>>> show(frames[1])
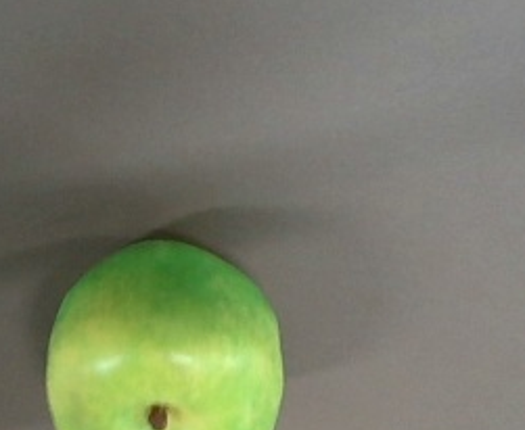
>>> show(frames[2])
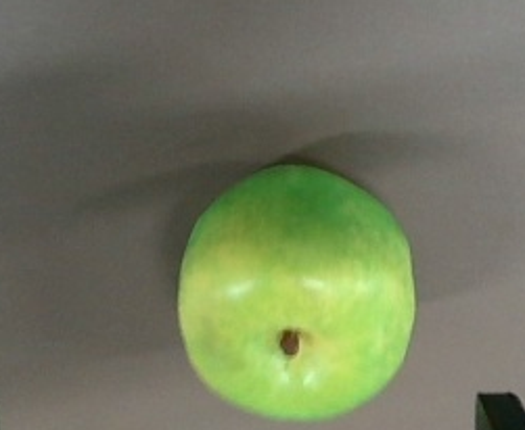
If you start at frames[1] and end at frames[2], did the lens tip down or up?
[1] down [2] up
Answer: [1]
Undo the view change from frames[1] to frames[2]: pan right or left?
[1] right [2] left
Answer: [1]
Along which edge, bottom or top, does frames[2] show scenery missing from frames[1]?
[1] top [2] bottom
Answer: [2]
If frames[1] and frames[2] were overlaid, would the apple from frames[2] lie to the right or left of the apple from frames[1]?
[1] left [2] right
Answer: [2]
